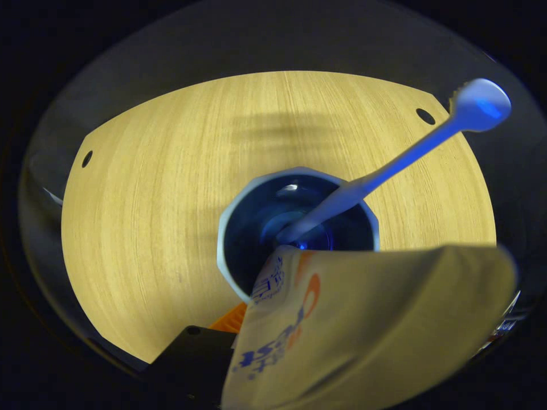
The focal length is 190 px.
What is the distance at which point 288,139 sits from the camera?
0.582 ft

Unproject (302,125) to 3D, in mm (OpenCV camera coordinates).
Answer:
(30, -98, 179)

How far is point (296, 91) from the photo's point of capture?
0.631 ft

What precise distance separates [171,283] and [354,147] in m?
0.257

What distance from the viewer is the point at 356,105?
7.15 inches

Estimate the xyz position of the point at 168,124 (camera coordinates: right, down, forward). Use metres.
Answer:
(-0.147, -0.124, 0.198)

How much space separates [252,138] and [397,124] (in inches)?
7.24

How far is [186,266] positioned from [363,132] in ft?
0.818

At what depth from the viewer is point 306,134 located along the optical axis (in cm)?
17.7

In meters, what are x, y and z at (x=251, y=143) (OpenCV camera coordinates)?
(-0.024, -0.073, 0.181)

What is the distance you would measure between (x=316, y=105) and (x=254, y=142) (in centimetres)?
9.3

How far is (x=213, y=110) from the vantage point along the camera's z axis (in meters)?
0.196

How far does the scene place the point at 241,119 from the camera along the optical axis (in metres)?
0.188

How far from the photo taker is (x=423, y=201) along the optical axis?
0.495 ft

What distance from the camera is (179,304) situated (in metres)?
0.153

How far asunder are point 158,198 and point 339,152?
0.668 feet

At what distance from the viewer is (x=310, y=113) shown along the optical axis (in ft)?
0.597

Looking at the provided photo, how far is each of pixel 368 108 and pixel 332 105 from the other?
50mm
